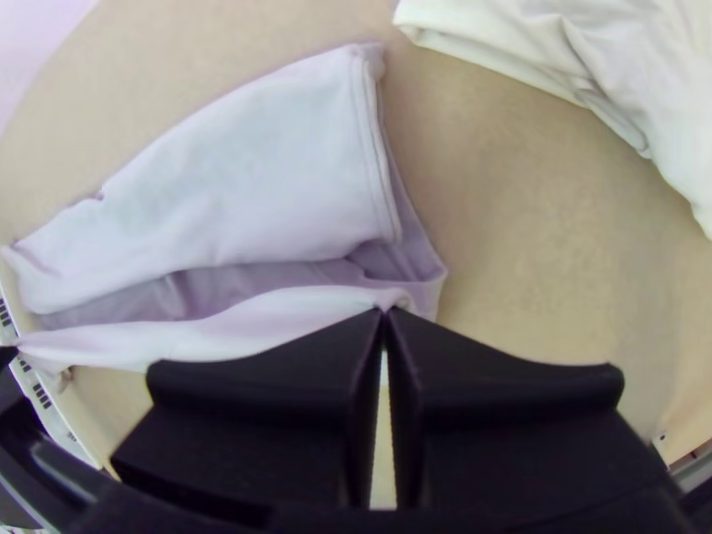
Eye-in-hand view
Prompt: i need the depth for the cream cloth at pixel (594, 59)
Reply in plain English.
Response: The camera is separated from the cream cloth at pixel (594, 59) by 12.6 centimetres.

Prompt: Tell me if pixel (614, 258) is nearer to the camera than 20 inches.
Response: yes

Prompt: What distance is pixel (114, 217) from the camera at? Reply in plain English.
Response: Pixel (114, 217) lies at roughly 21.1 centimetres from the camera.

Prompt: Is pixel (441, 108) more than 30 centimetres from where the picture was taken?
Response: no

